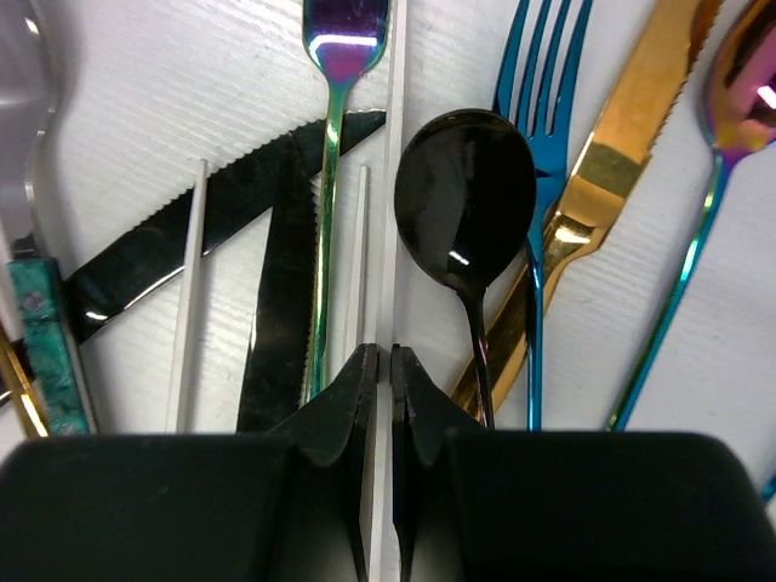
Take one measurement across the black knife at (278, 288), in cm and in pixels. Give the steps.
Real size ≈ 1.7 cm
Endpoints: (260, 286), (312, 294)
Apparent size = √((312 - 260)² + (294 - 286)²) = 53 px
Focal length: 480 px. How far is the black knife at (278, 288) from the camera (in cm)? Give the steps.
Distance from the camera = focal length × real size / apparent size = 480 × 1.7 / 53 = 15.4 cm
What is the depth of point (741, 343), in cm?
15.6
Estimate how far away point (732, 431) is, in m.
0.17
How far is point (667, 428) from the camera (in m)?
0.17
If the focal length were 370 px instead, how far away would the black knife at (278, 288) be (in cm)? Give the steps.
Distance from the camera = focal length × real size / apparent size = 370 × 1.7 / 53 = 11.9 cm
